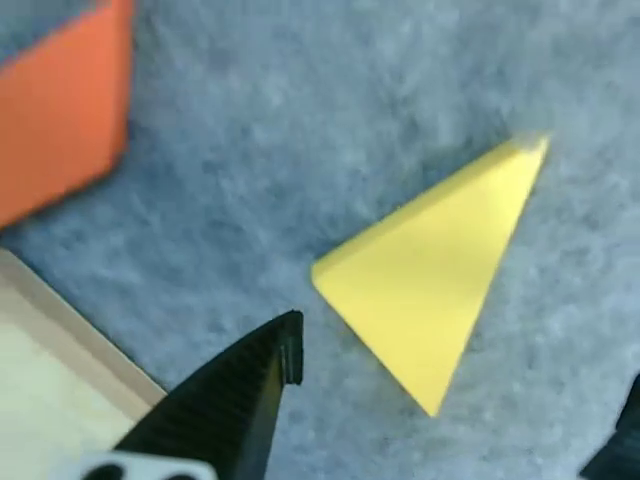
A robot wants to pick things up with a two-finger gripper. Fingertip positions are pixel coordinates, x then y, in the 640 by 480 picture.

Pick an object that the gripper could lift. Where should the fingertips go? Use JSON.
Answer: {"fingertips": [[250, 257], [524, 321]]}

